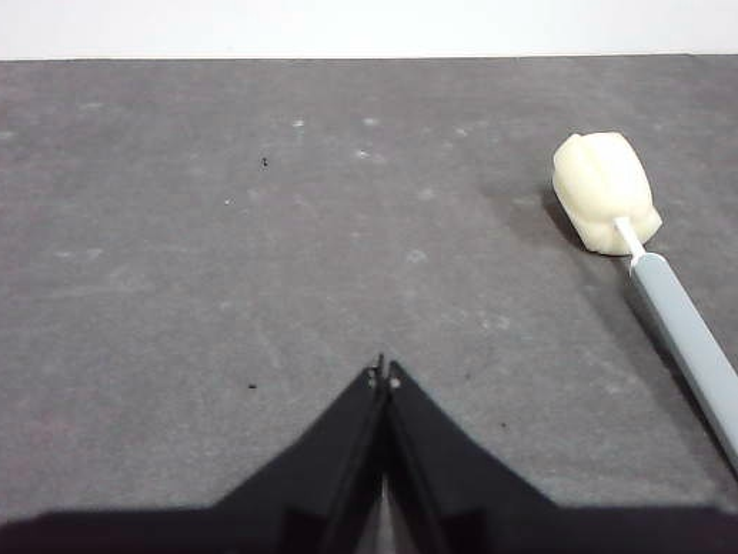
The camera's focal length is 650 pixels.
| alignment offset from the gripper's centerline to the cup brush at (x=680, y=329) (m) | right: 0.142 / down: 0.072 |
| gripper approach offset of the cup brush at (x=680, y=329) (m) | 0.164 |
